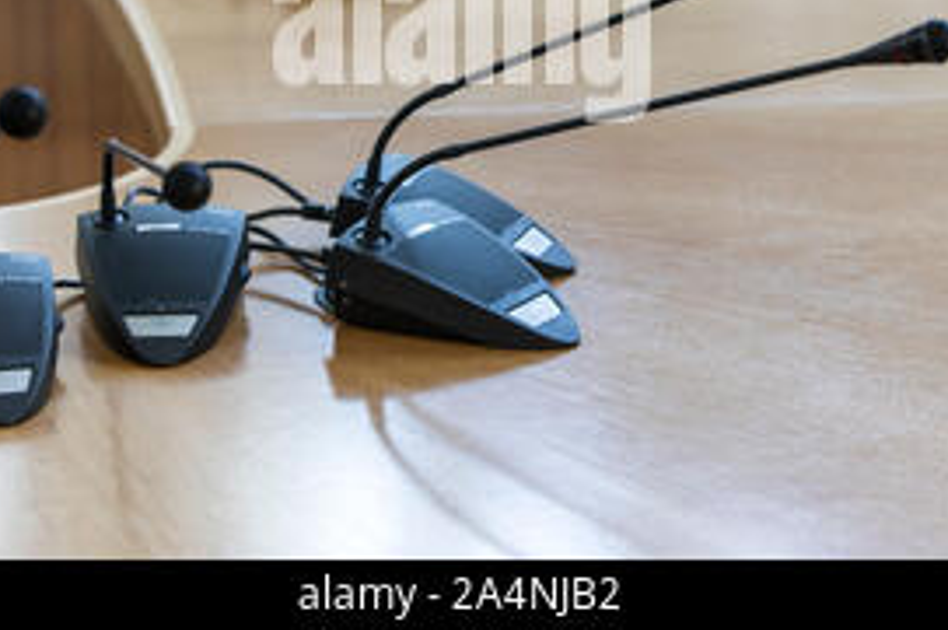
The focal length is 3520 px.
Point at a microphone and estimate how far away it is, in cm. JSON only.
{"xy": [480, 267], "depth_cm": 255.1}
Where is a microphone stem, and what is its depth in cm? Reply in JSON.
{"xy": [589, 120], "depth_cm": 250.7}
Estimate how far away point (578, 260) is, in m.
2.64
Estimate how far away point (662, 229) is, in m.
2.70
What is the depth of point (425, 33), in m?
3.12
